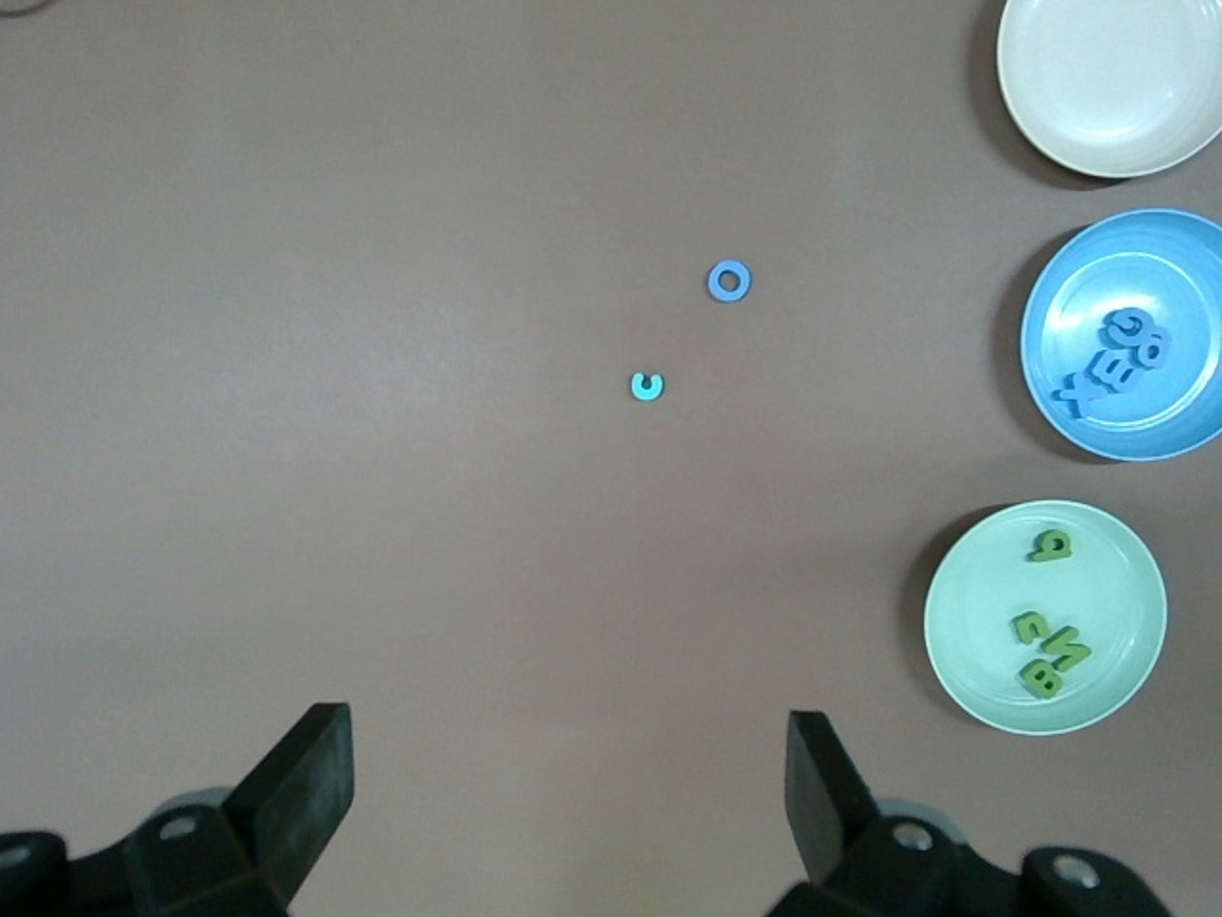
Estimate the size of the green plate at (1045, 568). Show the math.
Actual size: about 19.3 cm
Edge pixels: (927, 618), (1165, 618)
Size in the image = 1165 - 927 = 238 px
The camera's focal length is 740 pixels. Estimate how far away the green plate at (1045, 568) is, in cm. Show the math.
Distance = focal length * actual size / size in the image = 740 * 19.3 / 238 = 60.0 cm
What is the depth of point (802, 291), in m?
0.608
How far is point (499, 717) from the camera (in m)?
0.649
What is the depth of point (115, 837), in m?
0.667
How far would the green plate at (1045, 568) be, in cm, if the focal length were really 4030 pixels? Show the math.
Distance = focal length * actual size / size in the image = 4030 * 19.3 / 238 = 326.8 cm
